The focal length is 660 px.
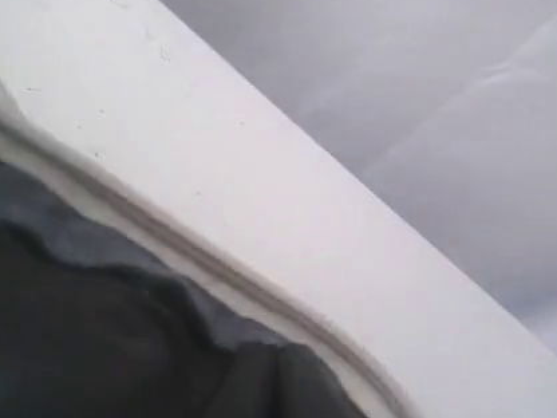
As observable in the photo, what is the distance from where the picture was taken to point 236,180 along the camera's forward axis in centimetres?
42.5

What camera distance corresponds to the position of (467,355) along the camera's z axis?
1.559 ft

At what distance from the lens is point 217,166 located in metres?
0.421

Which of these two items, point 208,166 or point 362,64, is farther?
point 362,64

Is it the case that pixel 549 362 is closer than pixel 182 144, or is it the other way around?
pixel 182 144

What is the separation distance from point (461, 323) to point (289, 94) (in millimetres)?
231

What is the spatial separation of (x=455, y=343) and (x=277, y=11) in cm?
28.2

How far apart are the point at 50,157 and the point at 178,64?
0.416ft

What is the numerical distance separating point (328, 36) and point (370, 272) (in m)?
0.186

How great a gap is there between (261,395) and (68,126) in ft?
1.000

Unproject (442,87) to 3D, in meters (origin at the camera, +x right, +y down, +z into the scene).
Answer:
(0.122, -0.090, 0.496)

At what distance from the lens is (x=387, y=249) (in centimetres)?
47.9

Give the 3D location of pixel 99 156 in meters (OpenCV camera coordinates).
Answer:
(-0.100, -0.030, 0.370)

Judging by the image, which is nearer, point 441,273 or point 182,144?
point 182,144

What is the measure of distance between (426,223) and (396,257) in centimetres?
11.5

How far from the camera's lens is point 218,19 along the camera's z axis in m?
0.537

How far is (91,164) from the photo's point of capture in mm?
363

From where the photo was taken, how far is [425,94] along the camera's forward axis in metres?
0.506

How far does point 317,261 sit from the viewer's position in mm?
434

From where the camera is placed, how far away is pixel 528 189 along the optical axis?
1.704 feet

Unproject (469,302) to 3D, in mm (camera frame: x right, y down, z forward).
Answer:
(146, 71, 505)
